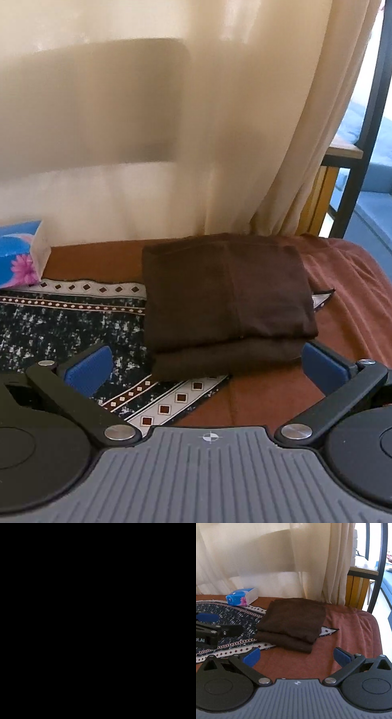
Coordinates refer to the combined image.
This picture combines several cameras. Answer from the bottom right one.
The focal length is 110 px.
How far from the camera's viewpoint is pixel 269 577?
451 mm

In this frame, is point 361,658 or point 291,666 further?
point 291,666

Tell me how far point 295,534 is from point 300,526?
3.0 cm

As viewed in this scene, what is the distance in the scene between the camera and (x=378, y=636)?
0.269m

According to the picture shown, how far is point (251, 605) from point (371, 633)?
1.560ft

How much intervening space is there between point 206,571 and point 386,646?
163.2 centimetres

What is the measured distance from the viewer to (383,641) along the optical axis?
0.814 metres

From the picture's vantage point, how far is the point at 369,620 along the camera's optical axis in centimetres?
32.4

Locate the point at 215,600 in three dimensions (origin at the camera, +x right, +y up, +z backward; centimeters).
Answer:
(-52.8, 13.8, -61.7)

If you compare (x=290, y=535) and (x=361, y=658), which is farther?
(x=290, y=535)

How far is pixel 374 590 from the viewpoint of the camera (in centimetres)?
35.8

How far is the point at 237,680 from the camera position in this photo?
0.052 metres

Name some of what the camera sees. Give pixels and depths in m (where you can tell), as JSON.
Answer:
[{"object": "dark brown garment", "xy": [292, 622], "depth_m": 0.294}, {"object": "black frame post", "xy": [380, 565], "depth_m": 0.273}, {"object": "blue tissue pack", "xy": [242, 597], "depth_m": 0.449}, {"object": "patterned navy cloth", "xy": [231, 619]}]

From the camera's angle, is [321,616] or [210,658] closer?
[210,658]

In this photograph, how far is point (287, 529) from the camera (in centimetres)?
24.3

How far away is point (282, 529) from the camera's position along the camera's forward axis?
0.249 metres

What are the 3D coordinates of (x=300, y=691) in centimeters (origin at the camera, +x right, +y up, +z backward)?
(0.3, -3.5, -4.8)

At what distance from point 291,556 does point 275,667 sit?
0.325 metres
